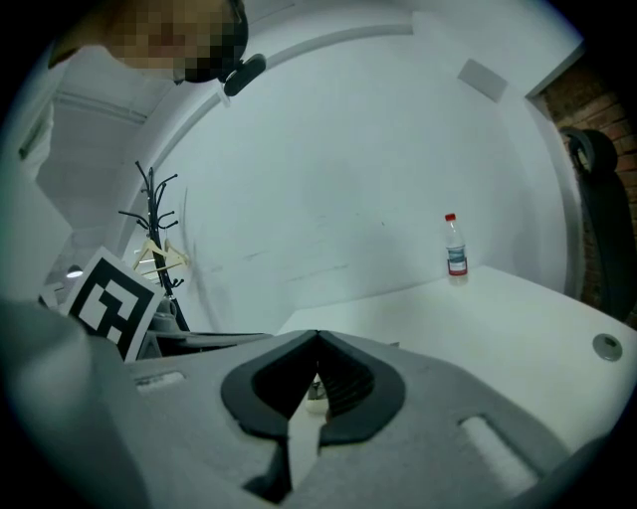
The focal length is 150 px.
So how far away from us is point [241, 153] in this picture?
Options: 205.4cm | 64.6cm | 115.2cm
64.6cm
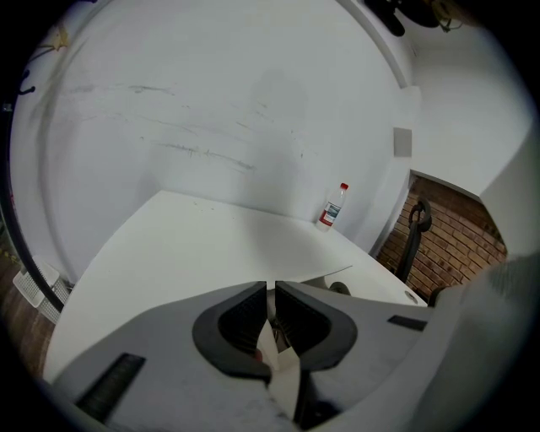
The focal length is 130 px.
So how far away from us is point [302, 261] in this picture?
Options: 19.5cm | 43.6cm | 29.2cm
29.2cm
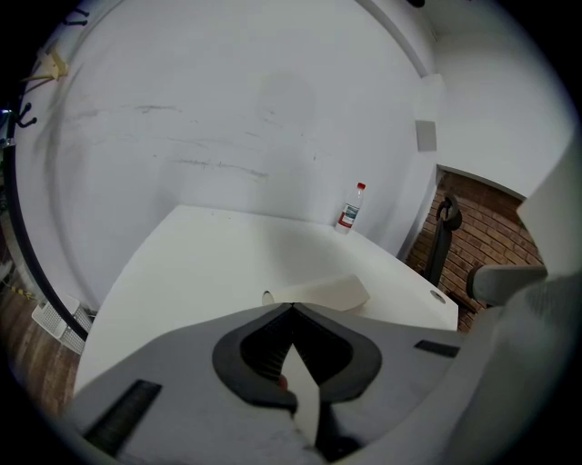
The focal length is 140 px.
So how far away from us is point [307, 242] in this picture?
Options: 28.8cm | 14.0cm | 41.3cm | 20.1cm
41.3cm
